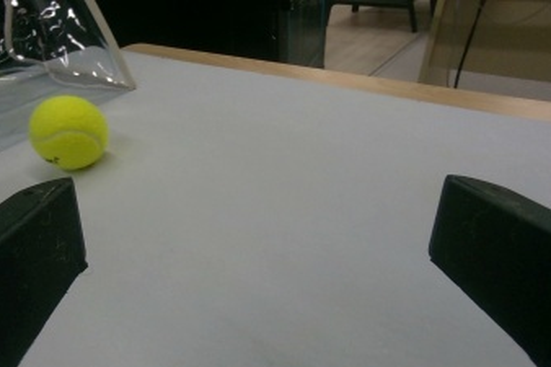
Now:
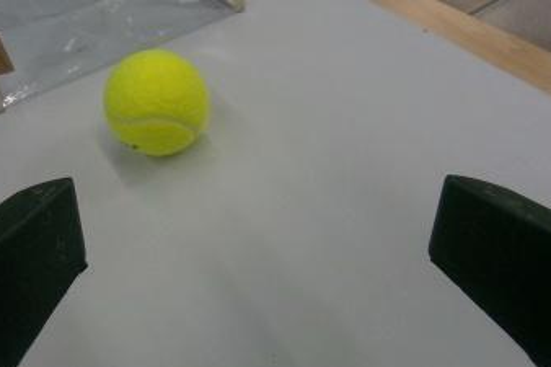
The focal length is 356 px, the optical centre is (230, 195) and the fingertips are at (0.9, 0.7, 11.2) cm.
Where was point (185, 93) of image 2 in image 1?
[84, 113]
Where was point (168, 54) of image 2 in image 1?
[71, 96]
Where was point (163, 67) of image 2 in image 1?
[68, 100]
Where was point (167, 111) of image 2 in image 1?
[74, 125]
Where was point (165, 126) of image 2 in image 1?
[74, 136]
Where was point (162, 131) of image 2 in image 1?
[72, 139]
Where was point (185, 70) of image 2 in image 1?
[83, 102]
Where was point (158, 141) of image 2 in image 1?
[72, 148]
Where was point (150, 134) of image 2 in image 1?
[64, 143]
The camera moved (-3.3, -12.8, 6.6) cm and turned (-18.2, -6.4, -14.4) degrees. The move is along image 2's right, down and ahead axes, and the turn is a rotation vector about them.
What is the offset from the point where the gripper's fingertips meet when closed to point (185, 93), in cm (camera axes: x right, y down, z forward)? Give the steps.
Match in image 1: (84, 113)
Lens distortion: small
Corrected for the turn = (84, 113) rotated by (18.2, 6.4, 14.4) degrees = (153, -48)
Parallax in y = -48 - 93 = -141 px
Pixels from centre = -48 - 195 = -243 px
Depth = (focal length * move down - pixels from centre * move ahead) / parallax = (356 * (-12.8) - (-243) * 6.6) / (-141) = (-4556.8 - (-1603.8)) / (-141) = -2953 / (-141) = 20.9 cm
Right of the camera = (x - centre x) * depth / focal length = (185 - 230) * 20.9 / 356 = -2.6 cm
Down from the camera = (y - centre y) * depth / focal length = (93 - 195) * 20.9 / 356 = -6.0 cm
Offset = (right, down, depth) - fingertips = (-2.6, -6.0, 20.9) - (0.9, 0.7, 11.2) = (-3.5, -6.7, 9.7) cm
Between the fingers? no
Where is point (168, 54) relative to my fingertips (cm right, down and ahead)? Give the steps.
Match in image 1: (71, 96)
Lens distortion: small
Corrected for the turn = (71, 96) rotated by (18.2, 6.4, 14.4) degrees = (142, -73)
Parallax in y = -73 - 54 = -127 px
Pixels from centre = -73 - 195 = -268 px
Depth = (focal length * move down - pixels from centre * move ahead) / parallax = (356 * (-12.8) - (-268) * 6.6) / (-127) = (-4556.8 - (-1768.8)) / (-127) = -2788 / (-127) = 22.0 cm
Right of the camera = (x - centre x) * depth / focal length = (168 - 230) * 22.0 / 356 = -3.8 cm
Down from the camera = (y - centre y) * depth / focal length = (54 - 195) * 22.0 / 356 = -8.7 cm
Offset = (right, down, depth) - fingertips = (-3.8, -8.7, 22.0) - (0.9, 0.7, 11.2) = (-4.7, -9.4, 10.8) cm
Between the fingers? no
